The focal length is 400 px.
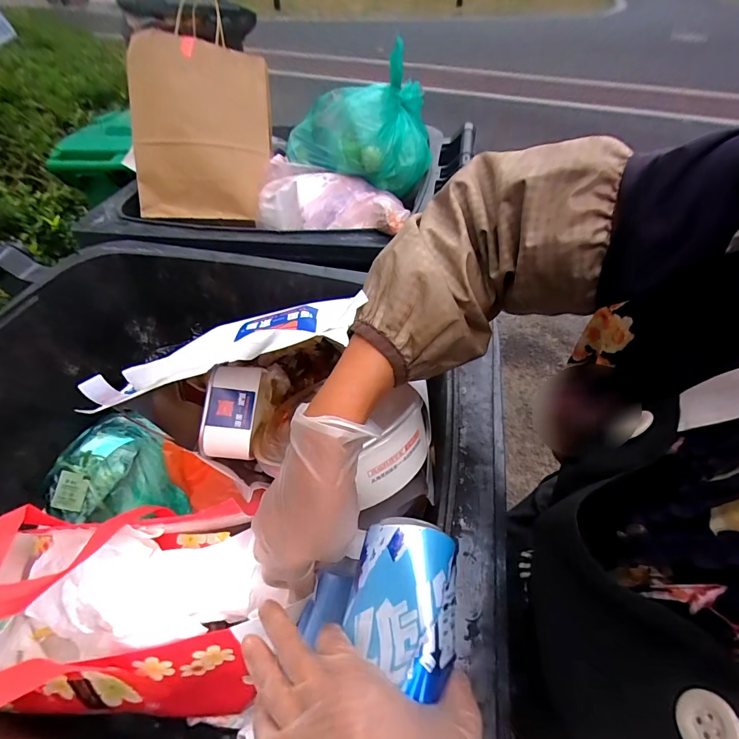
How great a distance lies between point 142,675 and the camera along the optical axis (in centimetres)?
30.8

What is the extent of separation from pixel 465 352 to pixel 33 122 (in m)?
2.249

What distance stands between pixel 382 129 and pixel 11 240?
1411mm

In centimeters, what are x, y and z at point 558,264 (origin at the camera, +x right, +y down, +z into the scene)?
(11.6, -6.4, 24.2)

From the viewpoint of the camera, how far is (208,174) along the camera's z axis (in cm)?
70.9

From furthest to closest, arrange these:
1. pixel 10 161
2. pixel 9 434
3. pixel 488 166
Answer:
1. pixel 10 161
2. pixel 9 434
3. pixel 488 166

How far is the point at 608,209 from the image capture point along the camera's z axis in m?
0.227

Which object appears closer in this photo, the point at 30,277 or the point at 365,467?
the point at 365,467

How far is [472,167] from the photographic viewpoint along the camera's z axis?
289mm

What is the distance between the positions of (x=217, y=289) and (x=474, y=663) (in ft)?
1.865

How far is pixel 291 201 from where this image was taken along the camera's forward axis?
681 millimetres

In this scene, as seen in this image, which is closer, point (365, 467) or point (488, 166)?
point (488, 166)

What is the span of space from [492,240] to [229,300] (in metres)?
0.481

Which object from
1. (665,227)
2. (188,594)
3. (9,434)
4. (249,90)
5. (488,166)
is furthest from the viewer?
(249,90)

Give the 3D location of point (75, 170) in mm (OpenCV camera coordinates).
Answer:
(-719, -487, 969)

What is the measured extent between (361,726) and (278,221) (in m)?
0.707

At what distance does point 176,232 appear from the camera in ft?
2.148

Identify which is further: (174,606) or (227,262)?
(227,262)

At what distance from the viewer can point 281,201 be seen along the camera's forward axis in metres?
0.691

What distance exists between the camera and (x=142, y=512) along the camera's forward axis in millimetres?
325

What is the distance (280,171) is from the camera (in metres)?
0.711

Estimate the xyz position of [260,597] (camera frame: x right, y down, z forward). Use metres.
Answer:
(-0.090, 0.189, 0.328)

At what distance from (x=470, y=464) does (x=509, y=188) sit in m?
0.244
